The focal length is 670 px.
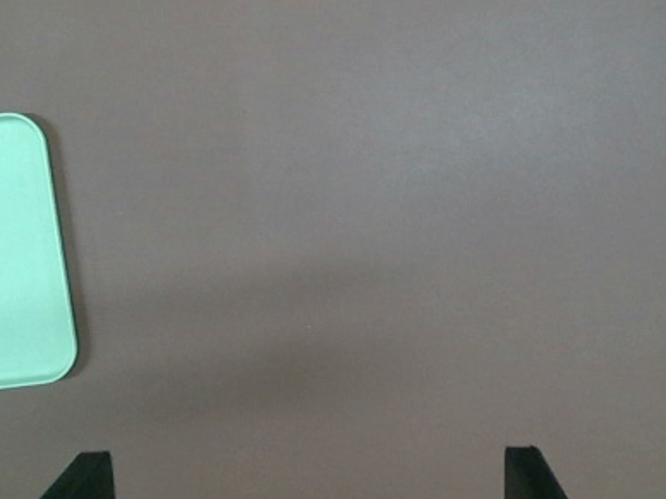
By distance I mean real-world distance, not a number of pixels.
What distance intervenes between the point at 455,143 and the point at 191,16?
279mm

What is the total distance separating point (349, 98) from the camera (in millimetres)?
624

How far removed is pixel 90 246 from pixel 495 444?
1.441ft

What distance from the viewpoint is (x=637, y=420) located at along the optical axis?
2.087 feet

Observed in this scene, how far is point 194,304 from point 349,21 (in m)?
0.310

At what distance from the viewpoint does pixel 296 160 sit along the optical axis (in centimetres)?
63.4

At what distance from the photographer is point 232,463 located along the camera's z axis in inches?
26.32

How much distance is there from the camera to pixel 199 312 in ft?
2.150

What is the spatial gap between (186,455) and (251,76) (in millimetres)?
377

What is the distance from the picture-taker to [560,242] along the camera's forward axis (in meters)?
0.624

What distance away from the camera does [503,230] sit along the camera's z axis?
626mm

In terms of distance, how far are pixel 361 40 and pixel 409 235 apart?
19.1cm

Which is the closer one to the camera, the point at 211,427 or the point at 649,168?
the point at 649,168

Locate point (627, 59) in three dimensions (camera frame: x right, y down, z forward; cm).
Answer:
(27.5, -17.8, 60.2)

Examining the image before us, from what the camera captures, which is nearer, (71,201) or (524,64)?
(524,64)

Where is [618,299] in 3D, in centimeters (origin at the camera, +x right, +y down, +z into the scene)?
(27.2, 4.7, 62.5)

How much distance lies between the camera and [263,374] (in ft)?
2.156

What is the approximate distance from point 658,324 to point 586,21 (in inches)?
11.64

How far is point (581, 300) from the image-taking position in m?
0.628

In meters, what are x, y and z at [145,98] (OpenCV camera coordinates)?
(-0.181, -0.146, 0.637)

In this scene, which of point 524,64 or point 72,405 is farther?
point 72,405
